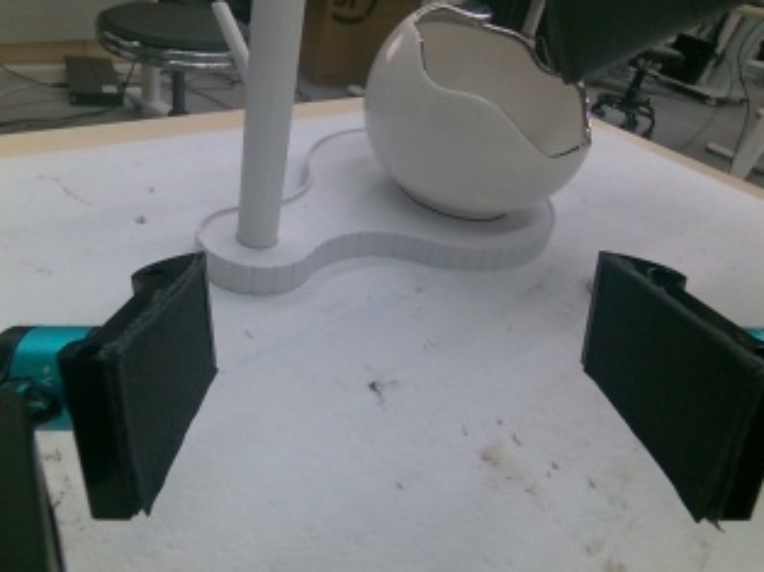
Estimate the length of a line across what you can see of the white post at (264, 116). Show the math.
Physical span ≈ 1.9 cm
Edge pixels: (245, 114), (291, 119)
Span in the image = √((291 − 245)² + (119 − 114)²) = 46 px
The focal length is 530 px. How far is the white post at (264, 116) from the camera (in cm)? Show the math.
Depth = focal length × physical span / span in the image = 530 × 1.9 / 46 = 21.9 cm
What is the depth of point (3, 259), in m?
0.234
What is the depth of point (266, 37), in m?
0.203
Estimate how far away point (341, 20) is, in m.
2.446
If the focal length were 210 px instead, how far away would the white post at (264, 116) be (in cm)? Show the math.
Depth = focal length × physical span / span in the image = 210 × 1.9 / 46 = 8.7 cm
